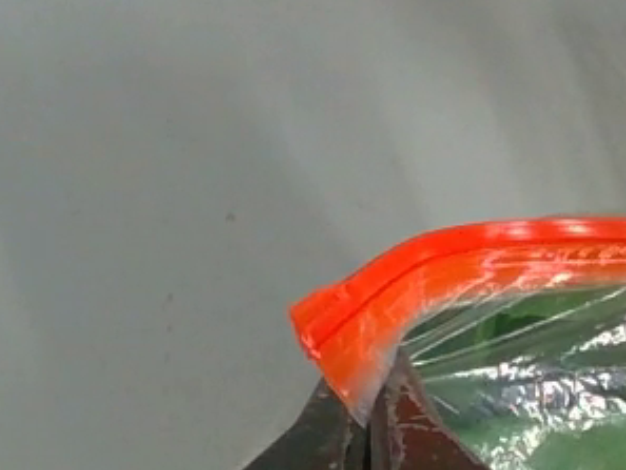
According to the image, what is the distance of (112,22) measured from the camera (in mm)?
516

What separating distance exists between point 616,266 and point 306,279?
0.968ft

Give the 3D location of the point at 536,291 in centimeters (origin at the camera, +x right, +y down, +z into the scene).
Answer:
(3.9, 1.0, 15.7)

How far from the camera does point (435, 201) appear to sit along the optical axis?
1.655ft

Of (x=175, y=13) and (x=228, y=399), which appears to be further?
(x=175, y=13)

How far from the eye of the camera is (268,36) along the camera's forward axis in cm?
54.2

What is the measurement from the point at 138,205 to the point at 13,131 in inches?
2.80

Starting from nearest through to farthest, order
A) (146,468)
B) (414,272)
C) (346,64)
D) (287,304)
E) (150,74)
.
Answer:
(414,272) < (146,468) < (287,304) < (150,74) < (346,64)

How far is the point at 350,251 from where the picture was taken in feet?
1.540

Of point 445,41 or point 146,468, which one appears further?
point 445,41

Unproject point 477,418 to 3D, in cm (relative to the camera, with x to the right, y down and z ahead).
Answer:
(2.9, 3.2, 15.6)

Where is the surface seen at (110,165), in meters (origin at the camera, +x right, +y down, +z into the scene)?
(-0.100, -0.034, 0.461)

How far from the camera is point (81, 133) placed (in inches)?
18.41

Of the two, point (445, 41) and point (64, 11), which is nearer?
point (64, 11)

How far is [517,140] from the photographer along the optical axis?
54.8 cm

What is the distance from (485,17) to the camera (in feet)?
1.994

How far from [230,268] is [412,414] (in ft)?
1.099

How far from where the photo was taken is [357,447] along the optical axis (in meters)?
0.105

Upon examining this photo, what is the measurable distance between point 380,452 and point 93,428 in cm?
30.3

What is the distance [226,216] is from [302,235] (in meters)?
0.039

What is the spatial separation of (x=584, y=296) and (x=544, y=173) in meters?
0.390

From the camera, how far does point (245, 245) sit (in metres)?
0.454

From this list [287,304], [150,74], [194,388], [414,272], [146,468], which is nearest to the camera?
[414,272]
